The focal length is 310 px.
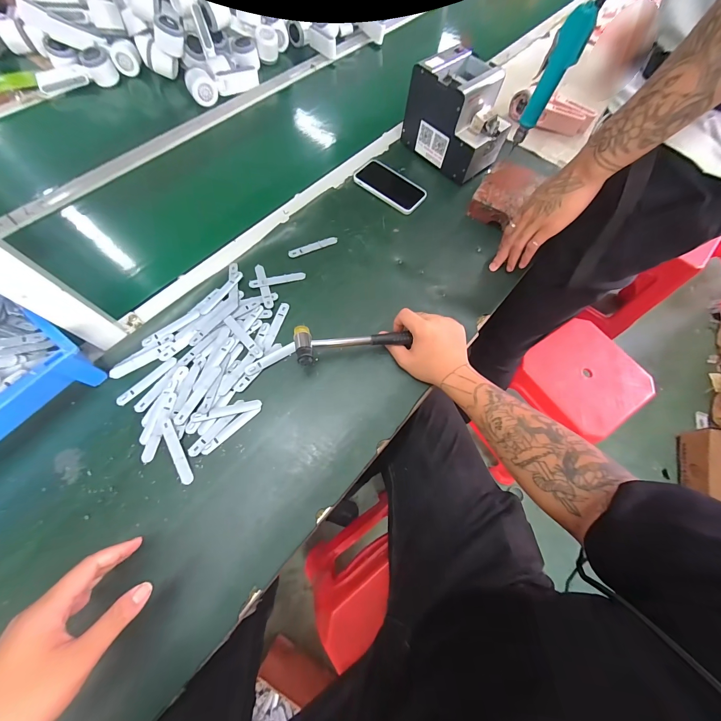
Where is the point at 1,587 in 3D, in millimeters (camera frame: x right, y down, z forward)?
(-422, 266, 360)

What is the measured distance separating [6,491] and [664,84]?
91.2cm

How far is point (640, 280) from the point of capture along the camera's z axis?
1009mm

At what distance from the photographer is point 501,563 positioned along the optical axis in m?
0.42

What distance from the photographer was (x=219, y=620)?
0.35m

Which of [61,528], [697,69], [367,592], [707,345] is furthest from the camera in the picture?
[707,345]

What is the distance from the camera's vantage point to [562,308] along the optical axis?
1.920ft

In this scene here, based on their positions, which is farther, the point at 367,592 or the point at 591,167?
the point at 367,592

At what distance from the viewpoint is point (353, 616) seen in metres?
0.55

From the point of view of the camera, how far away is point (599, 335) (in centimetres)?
82.5

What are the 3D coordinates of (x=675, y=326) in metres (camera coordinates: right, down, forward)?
(1.360, -0.148, 1.325)

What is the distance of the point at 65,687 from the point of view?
9.96 inches

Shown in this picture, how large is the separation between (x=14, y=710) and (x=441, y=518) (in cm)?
45.7

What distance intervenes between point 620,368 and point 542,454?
0.63 m

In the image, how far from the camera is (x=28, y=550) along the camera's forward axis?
375 millimetres

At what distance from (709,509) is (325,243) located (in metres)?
0.57

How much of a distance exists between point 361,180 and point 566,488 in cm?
62.8

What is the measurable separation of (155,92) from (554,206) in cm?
100.4

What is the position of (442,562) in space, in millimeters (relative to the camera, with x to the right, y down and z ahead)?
(117, 291, 442)

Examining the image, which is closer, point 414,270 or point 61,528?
point 61,528

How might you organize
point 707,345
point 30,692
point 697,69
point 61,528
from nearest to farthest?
point 30,692
point 697,69
point 61,528
point 707,345

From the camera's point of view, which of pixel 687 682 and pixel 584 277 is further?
pixel 584 277

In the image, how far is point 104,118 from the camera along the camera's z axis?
2.664 feet
